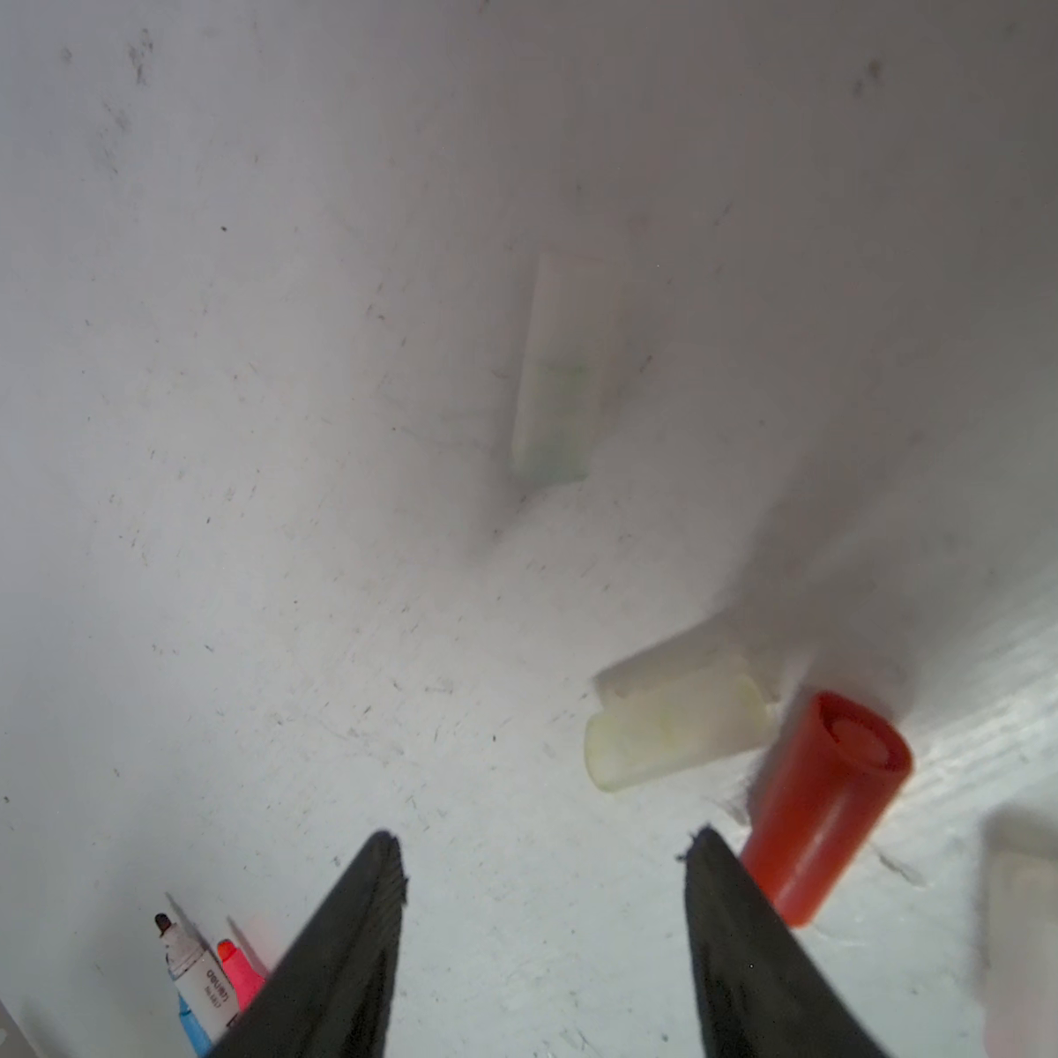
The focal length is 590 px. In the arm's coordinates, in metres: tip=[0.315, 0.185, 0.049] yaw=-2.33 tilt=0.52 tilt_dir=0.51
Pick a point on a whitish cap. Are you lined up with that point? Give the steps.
Whitish cap: at (676, 733)
Spot straight below the gripper: (636, 720)
Gap right in the image ≈ 0.008 m
Gap up in the image ≈ 0.000 m
Image right, in the arm's axes = (cos(yaw), sin(yaw)) = (cos(-2.33), sin(-2.33)) = (-0.688, -0.725)
Image up, in the arm's axes = (-sin(yaw), cos(yaw)) = (0.725, -0.688)
Move = gap right × image right + gap up × image up = 0.008 × (-0.688, -0.725) + 0.000 × (0.725, -0.688) = (-0.006, -0.006) m
Target = tip + move = (0.315, 0.185) + (-0.006, -0.006) = (0.309, 0.179) m
Distance to move = √((-0.006)² + (-0.006)²) = 0.008 m
Lined up (within 0.02 m)? 0.008 < 0.02, so yes
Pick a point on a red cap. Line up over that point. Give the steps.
Red cap: at (824, 796)
Spot straight below the gripper: (636, 720)
Gap right in the image ≈ 0.037 m
Gap up in the image ≈ 0.006 m (measured parallel to the ground, though from here the point appears below the landing spot)
Image right, in the arm's axes = (cos(yaw), sin(yaw)) = (cos(-2.33), sin(-2.33)) = (-0.688, -0.725)
Image up, in the arm's axes = (-sin(yaw), cos(yaw)) = (0.725, -0.688)
Move = gap right × image right + gap up × image up = 0.037 × (-0.688, -0.725) + 0.006 × (0.725, -0.688) = (-0.021, -0.031) m
Target = tip + move = (0.315, 0.185) + (-0.021, -0.031) = (0.294, 0.154) m
Distance to move = √((-0.021)² + (-0.031)²) = 0.037 m
Lined up before the move (within 0.02 m)? 0.037 ≥ 0.02, so no
